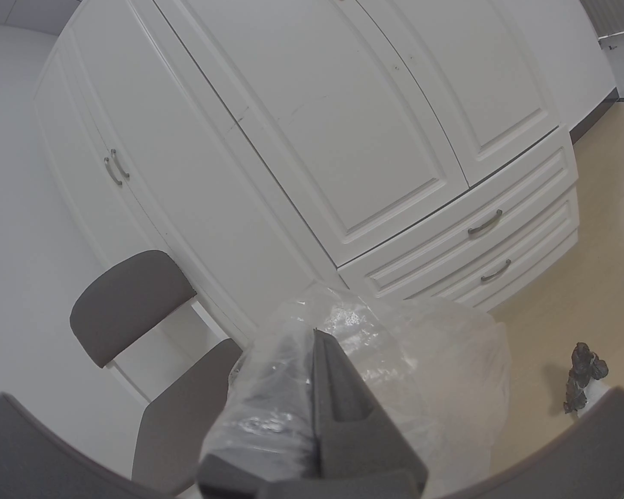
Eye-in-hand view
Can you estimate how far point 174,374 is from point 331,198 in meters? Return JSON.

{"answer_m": 1.152}

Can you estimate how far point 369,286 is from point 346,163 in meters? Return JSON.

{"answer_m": 0.325}

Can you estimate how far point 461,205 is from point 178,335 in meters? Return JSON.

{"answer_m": 1.037}

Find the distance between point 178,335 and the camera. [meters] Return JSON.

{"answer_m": 0.775}

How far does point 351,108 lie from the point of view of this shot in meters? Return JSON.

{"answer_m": 0.421}

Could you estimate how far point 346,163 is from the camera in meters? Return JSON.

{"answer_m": 0.474}

